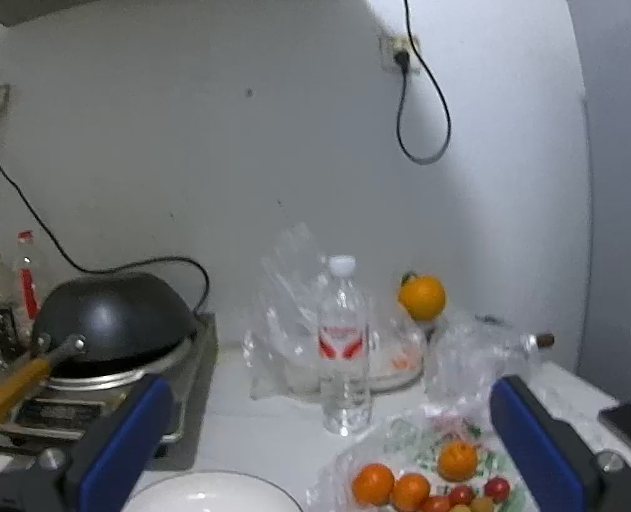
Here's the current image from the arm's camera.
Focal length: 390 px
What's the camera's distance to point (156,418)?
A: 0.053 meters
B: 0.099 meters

B

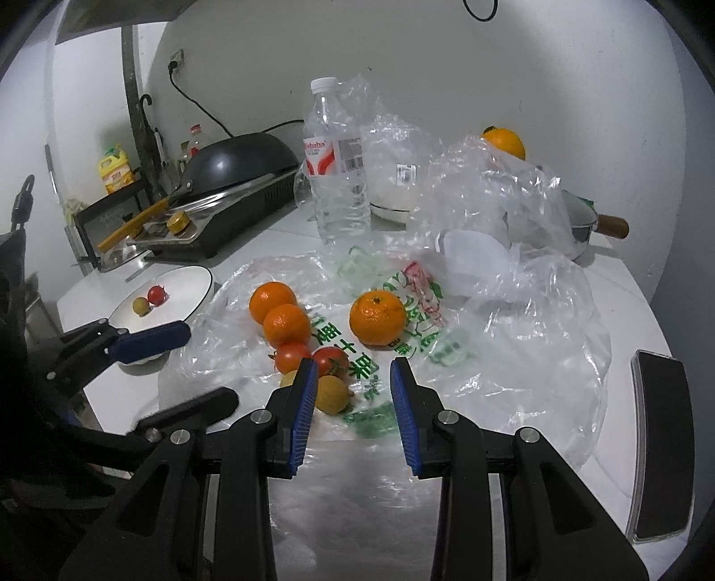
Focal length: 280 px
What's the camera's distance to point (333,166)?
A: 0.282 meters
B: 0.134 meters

A

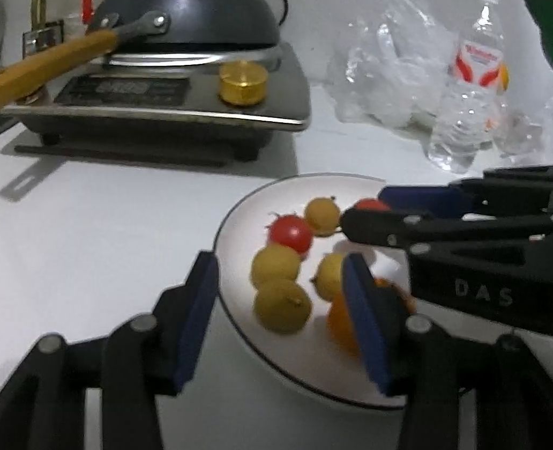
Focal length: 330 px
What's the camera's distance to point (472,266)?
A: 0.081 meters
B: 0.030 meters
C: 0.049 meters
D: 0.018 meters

A

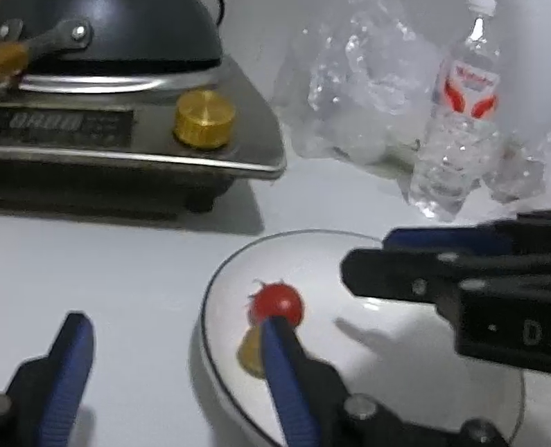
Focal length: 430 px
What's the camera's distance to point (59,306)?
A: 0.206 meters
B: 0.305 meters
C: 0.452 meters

A

